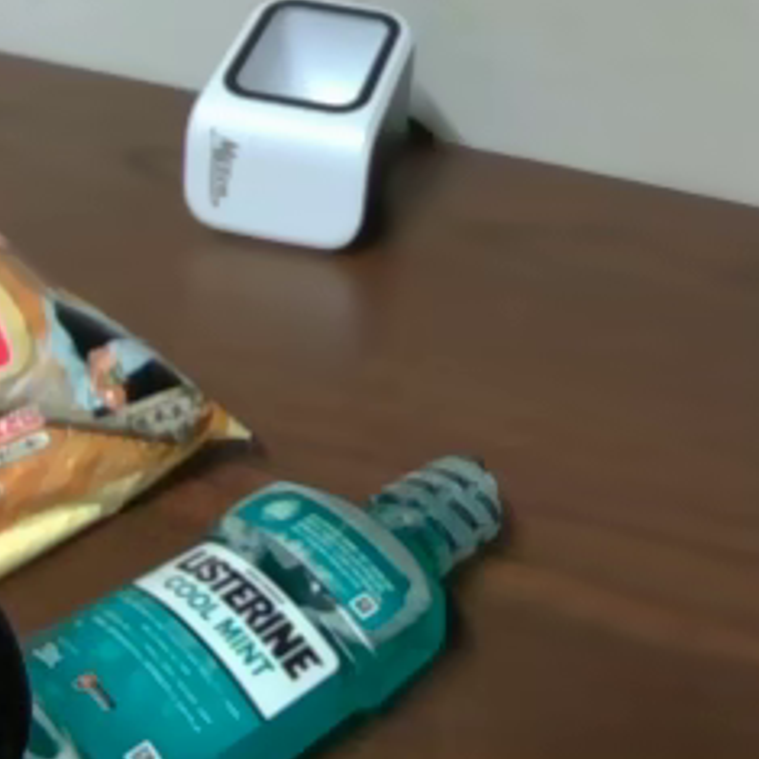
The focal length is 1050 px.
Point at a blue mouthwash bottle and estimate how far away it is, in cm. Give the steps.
Position in the image: (208, 670)
Edge pixels: (166, 567), (303, 751)
Apparent size = √((303 − 166)² + (751 − 567)²) = 229 px
True size ≈ 5.6 cm
Depth = focal length × true size / apparent size = 1050 × 5.6 / 229 = 25.7 cm
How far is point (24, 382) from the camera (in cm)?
30.9
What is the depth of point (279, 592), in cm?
26.1
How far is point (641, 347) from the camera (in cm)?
45.9
